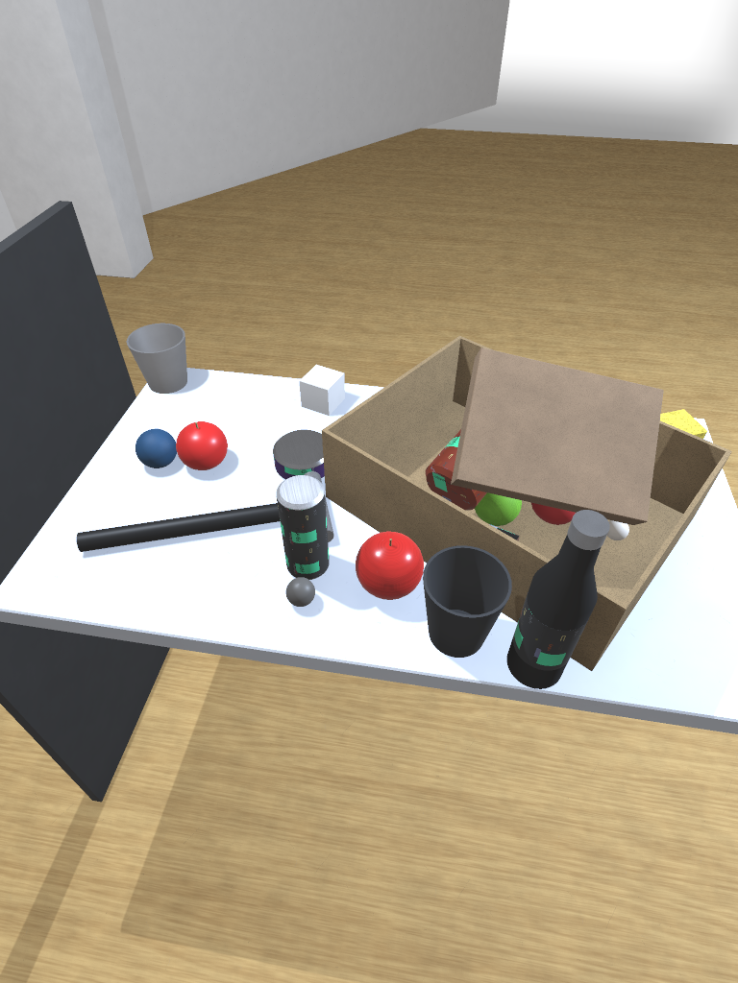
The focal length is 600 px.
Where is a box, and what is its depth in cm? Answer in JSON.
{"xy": [558, 437], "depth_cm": 67.7}
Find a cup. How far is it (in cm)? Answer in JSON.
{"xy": [162, 364], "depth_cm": 95.4}
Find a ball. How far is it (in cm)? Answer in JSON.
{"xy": [300, 591], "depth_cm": 68.6}
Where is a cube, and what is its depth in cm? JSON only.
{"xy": [322, 390], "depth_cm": 93.2}
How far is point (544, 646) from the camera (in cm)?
58.1
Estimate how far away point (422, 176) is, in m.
3.785
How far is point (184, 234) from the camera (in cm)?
313.2
